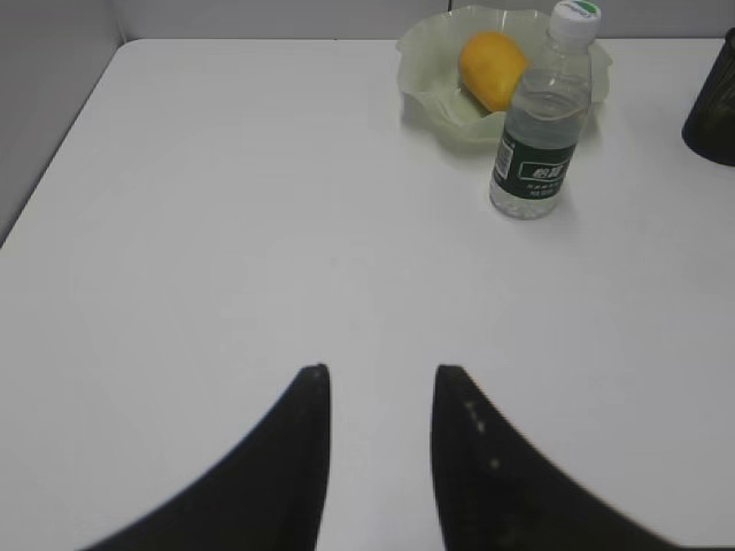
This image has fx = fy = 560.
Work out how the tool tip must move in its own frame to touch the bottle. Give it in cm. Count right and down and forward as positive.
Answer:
[12.6, -3.7, 31.5]
